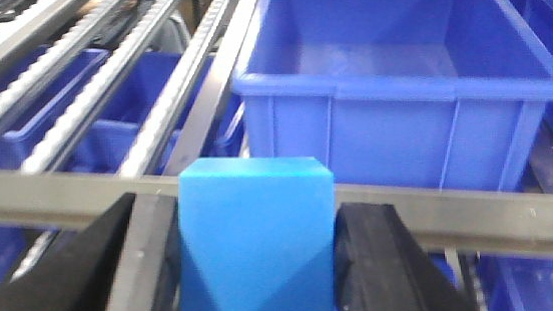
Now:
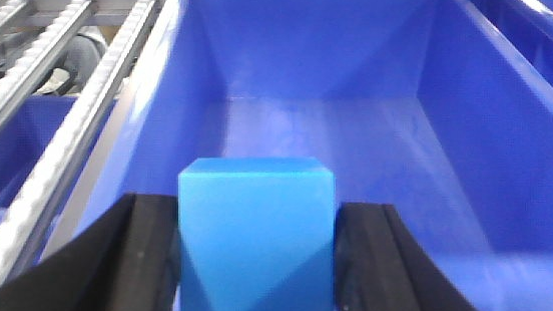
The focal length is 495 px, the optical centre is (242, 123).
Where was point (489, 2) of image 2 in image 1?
out of view
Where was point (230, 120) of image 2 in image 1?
[303, 56]
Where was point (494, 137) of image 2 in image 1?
[486, 53]
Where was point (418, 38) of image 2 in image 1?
out of view
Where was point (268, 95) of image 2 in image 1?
[331, 41]
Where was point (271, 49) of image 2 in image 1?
[335, 5]
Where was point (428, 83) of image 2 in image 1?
[452, 31]
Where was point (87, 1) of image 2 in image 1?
out of view
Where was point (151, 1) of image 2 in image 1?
out of view
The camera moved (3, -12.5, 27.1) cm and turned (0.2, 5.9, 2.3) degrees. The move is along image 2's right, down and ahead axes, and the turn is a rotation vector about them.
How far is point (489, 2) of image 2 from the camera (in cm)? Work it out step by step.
Match in image 1: out of view, so can't triangulate
Depth ~ 65.3 cm
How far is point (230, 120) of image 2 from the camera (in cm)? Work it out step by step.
Match in image 1: (303, 56)
Lens distortion: small
Without the rotation = (303, 56) rotated by (-0.2, -5.9, -2.3) degrees = (249, 57)
Parallax in y = 57 - 120 = -63 px
Pixels from centre = 57 - 123 = -66 px
Depth = (focal length * move down - pixels from centre * move ahead) / parallax = (495 * (-12.5) - (-66) * 27.1) / (-63) = (-6187.5 - (-1788.6)) / (-63) = -4398.9 / (-63) = 69.8 cm
